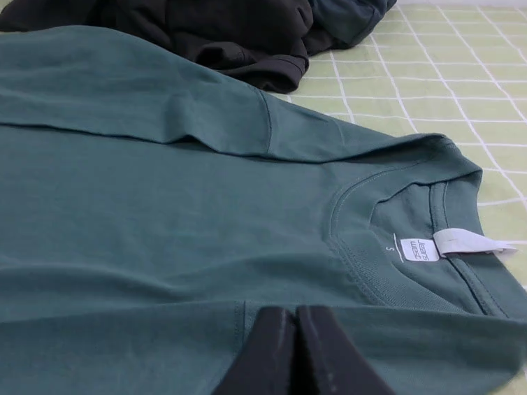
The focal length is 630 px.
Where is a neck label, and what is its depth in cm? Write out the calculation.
Location: (475, 244)
Edges: (434, 241), (505, 242)
Apparent size = sqrt((505 - 434)**2 + (242 - 241)**2) = 71 px
Actual size ~ 4.3 cm
Depth = focal length * actual size / apparent size = 630 * 4.3 / 71 = 38.2 cm
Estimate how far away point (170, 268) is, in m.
0.345
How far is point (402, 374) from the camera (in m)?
0.295
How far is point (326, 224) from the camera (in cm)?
38.4
